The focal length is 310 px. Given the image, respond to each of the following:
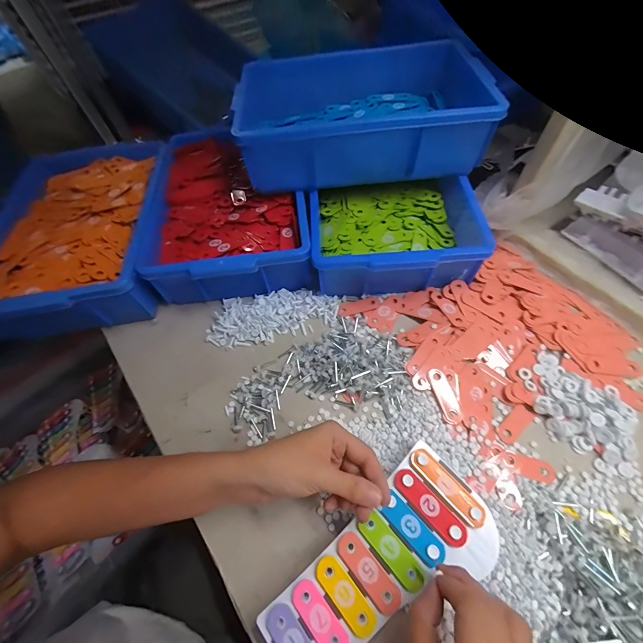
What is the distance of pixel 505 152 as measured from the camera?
616mm

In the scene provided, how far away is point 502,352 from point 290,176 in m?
0.385

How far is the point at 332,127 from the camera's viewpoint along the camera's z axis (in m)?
0.381

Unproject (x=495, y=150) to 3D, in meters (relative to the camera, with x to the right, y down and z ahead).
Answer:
(0.353, -0.347, 0.619)

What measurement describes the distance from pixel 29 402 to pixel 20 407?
22 mm

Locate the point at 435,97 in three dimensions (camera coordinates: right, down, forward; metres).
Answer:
(0.205, -0.403, 0.548)

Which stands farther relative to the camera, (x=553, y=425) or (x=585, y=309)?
(x=585, y=309)

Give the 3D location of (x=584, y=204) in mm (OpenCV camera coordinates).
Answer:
(386, -172, 448)

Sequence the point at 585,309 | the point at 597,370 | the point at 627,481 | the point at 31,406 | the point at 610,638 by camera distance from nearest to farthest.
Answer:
the point at 610,638
the point at 627,481
the point at 597,370
the point at 585,309
the point at 31,406

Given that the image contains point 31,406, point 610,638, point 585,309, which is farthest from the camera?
point 31,406

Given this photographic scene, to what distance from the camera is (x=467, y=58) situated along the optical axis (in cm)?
47.1

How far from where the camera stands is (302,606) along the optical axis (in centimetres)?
26.9

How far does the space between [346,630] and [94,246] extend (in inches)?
22.42

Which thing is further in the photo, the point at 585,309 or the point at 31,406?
the point at 31,406

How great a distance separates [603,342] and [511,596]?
1.084ft

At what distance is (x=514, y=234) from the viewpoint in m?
0.492

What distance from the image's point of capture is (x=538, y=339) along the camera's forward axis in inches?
16.59

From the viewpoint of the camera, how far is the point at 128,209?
494 mm

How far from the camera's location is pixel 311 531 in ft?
1.073

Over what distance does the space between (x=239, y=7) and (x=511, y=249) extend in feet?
3.383

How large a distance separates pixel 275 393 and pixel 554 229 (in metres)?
0.514

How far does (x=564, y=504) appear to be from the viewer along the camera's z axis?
32.7cm
